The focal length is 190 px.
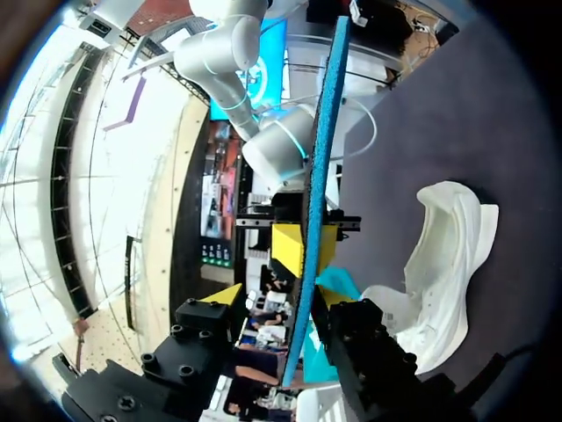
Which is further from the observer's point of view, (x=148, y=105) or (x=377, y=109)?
(x=148, y=105)

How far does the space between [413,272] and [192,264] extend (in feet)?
21.824

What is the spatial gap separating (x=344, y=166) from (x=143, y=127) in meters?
5.000

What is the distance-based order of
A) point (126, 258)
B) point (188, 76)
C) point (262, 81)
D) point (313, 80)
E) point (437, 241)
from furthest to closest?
point (126, 258), point (313, 80), point (262, 81), point (188, 76), point (437, 241)

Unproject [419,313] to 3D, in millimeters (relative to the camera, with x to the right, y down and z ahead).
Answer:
(164, 115, 149)

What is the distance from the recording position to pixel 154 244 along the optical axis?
458.4 cm

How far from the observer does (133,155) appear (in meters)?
3.510

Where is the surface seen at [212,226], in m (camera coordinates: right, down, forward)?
(-2.234, 0.375, 5.955)

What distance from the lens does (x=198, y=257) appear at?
6018mm

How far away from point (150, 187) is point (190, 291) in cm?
375.1

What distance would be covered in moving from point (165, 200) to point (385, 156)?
5.733 metres

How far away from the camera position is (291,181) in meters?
0.302

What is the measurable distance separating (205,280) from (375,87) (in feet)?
23.440

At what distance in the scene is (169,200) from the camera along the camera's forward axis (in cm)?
489.3

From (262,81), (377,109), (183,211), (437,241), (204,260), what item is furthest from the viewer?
(204,260)

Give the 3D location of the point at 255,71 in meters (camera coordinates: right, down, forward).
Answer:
(-0.200, -1.212, 1.220)

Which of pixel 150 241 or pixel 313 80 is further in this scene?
pixel 150 241

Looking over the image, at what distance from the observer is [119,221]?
11.716 feet

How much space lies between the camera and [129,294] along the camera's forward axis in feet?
12.192

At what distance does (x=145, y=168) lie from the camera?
406.8cm

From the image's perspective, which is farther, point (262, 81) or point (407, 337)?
point (262, 81)

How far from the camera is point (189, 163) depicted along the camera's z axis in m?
5.265

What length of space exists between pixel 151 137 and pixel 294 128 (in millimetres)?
5377
